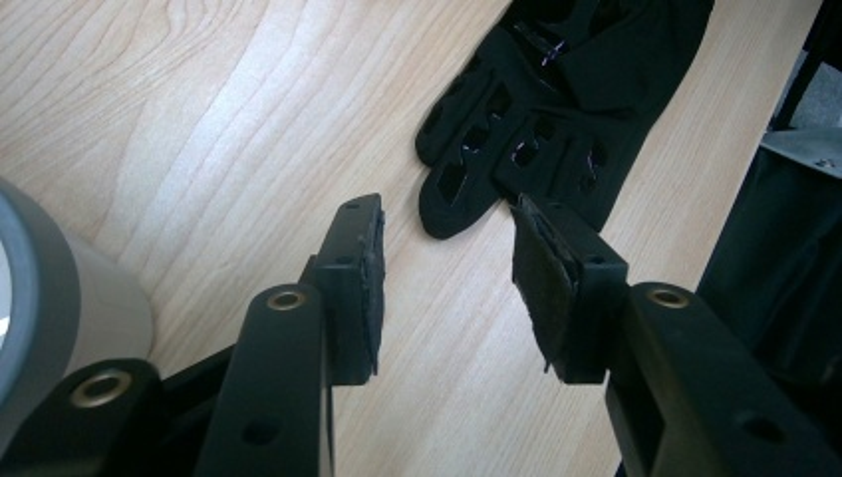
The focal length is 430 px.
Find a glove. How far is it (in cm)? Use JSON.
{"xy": [539, 122], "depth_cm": 20.6}
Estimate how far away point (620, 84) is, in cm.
22.3
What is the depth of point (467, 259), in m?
0.197
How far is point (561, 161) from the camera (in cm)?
20.5
